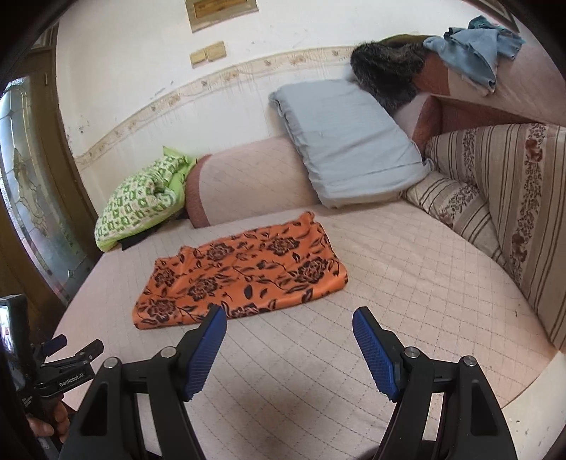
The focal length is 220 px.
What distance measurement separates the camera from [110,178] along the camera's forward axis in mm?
976

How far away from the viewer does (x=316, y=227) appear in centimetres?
49.8

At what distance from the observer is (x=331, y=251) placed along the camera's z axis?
0.430m

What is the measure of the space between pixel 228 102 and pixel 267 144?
325 mm

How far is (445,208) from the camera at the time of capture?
46.0 cm

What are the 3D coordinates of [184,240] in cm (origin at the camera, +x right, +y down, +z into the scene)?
(-36.3, -3.2, 70.9)

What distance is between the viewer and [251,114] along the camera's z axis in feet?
2.737

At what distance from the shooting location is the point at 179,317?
379 millimetres

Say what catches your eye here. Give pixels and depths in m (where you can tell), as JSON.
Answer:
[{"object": "striped cushion", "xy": [494, 199]}, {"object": "blue garment", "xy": [474, 49]}, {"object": "cloth", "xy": [241, 272], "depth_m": 0.464}]

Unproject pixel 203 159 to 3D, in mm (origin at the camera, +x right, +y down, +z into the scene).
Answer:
(-364, -391, 840)

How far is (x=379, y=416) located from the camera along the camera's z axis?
197mm

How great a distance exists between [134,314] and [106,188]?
1.193 meters

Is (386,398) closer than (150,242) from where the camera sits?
Yes

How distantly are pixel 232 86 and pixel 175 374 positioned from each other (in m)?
1.057

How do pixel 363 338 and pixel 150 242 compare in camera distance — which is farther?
pixel 150 242

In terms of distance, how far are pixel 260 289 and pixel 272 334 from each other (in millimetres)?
93

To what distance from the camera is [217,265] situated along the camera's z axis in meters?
0.502

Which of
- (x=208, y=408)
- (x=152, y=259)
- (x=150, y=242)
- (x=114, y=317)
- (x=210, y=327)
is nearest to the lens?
(x=210, y=327)
